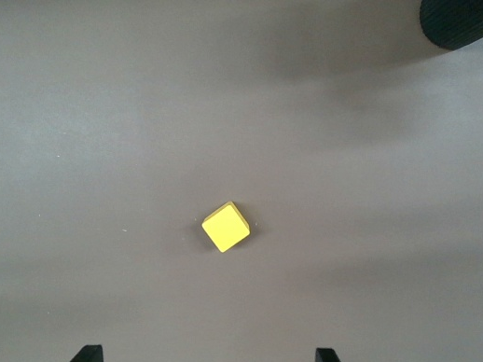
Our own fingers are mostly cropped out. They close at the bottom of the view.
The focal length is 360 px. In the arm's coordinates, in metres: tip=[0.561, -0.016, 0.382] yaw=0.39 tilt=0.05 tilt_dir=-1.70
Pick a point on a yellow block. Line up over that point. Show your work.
Yellow block: pixel (227, 228)
Where the gripper would land: (231, 230)
Error right in the image ≈ -0.006 m
Error up in the image ≈ 0.004 m
Image right, in the arm's axes = (cos(yaw), sin(yaw)) = (cos(0.39), sin(0.39)) = (0.925, 0.380)
Image up, in the arm's axes = (-sin(yaw), cos(yaw)) = (-0.380, 0.925)
Move = error right · image right + error up · image up = -0.006 · (0.925, 0.380) + 0.004 · (-0.380, 0.925) = (-0.007, 0.001) m
Target = tip + move = (0.561, -0.016) + (-0.007, 0.001) = (0.554, -0.015) m
Length of the move = √((-0.007)² + 0.001²) = 0.007 m
Lined up already (within 0.02 m)? 0.007 < 0.02, so yes
